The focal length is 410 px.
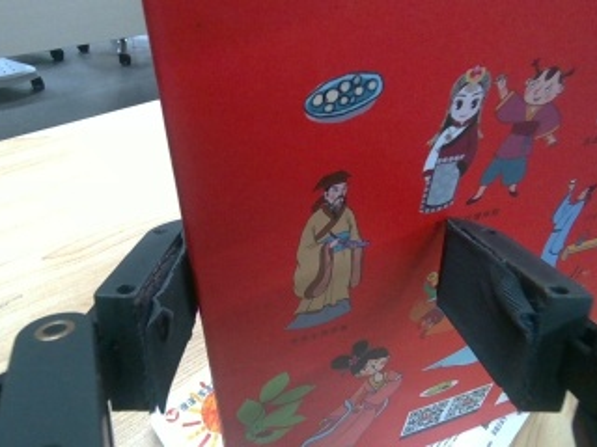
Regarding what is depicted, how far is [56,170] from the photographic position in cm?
34.8

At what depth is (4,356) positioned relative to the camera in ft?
0.72

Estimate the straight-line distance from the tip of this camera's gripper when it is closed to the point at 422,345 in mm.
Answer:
58

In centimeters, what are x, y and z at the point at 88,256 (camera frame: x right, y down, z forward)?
(-15.0, 2.3, 28.1)

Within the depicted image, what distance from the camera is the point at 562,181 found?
4.23 inches

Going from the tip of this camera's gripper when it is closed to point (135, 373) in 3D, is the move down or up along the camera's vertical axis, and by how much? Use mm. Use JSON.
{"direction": "down", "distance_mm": 18}

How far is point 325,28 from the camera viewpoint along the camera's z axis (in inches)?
2.48

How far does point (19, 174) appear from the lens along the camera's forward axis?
1.116 ft

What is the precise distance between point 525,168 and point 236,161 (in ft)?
0.23

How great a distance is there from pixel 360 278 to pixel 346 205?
22mm

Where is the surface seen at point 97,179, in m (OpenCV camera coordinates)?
(-0.176, -0.038, 0.345)

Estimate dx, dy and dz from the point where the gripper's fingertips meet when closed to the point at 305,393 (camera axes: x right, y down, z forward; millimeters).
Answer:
(-1, 46, 12)

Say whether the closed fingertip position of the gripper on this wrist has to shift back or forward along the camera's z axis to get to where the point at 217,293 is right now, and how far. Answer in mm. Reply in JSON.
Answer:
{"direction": "back", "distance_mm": 29}

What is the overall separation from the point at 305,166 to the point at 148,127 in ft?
1.27

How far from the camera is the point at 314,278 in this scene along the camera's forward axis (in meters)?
0.09

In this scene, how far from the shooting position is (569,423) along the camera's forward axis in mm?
229

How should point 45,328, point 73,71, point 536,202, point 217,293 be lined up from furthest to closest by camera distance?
1. point 73,71
2. point 536,202
3. point 217,293
4. point 45,328

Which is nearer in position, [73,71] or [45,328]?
[45,328]

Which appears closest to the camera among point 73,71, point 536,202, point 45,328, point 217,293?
point 45,328

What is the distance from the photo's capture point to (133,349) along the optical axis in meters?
0.07

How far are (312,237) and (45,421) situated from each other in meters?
0.06

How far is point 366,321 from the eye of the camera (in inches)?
4.39

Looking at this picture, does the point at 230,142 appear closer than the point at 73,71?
Yes

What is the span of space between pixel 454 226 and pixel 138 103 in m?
1.82

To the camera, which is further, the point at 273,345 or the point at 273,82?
the point at 273,345

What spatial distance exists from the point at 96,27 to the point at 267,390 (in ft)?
4.96

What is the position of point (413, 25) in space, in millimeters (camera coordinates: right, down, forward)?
(19, -33, 68)
